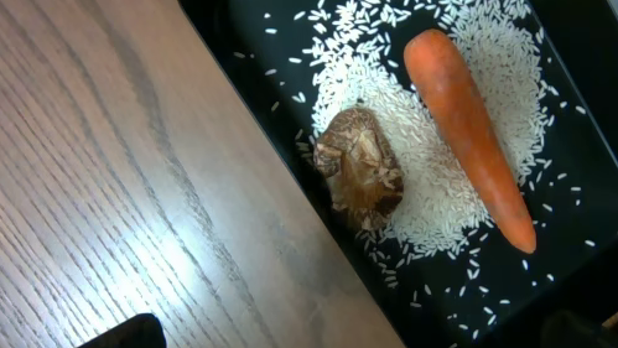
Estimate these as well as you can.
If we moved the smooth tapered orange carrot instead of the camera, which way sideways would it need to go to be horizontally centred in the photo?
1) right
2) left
2)

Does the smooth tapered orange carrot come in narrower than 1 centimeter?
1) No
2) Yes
1)

